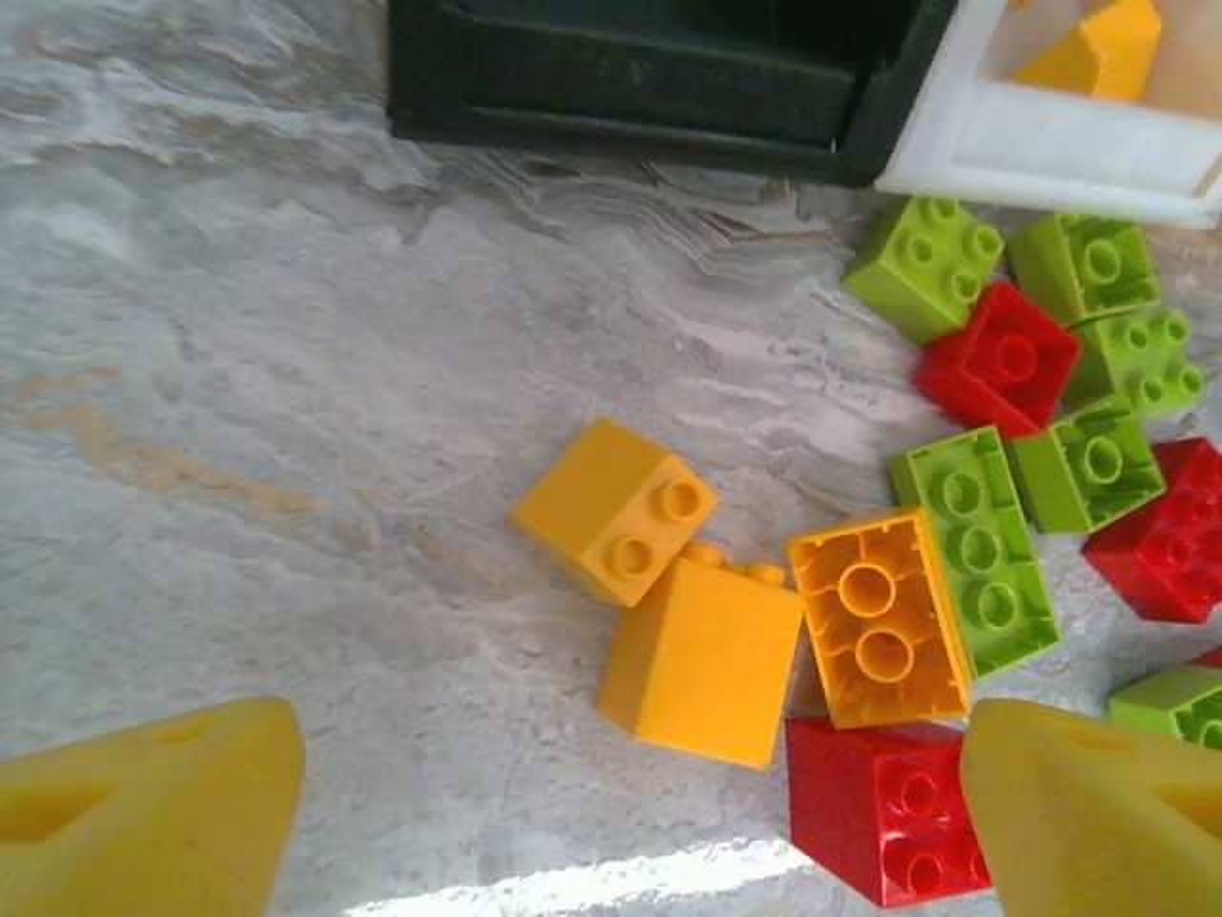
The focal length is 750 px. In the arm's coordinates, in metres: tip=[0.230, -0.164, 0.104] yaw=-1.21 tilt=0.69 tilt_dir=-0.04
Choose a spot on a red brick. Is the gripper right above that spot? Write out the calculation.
Red brick: pixel (888, 812)
Going straight down, the gripper lands at: (517, 673)
Error right in the image ~ 0.074 m
Error up in the image ~ -0.028 m
Image right, in the arm's axes = (cos(yaw), sin(yaw)) = (cos(-1.21), sin(-1.21)) = (0.353, -0.936)
Image up, in the arm's axes = (-sin(yaw), cos(yaw)) = (0.936, 0.353)
Move = error right * image right + error up * image up = 0.074 * (0.353, -0.936) + (-0.028) * (0.936, 0.353) = (0.000, -0.079) m
Goal = tip + move = (0.230, -0.164) + (0.000, -0.079) = (0.230, -0.243) m
Distance to move = sqrt(0.000**2 + (-0.079)**2) = 0.079 m
Lined up (within 0.02 m)? 0.079 >= 0.02, so no
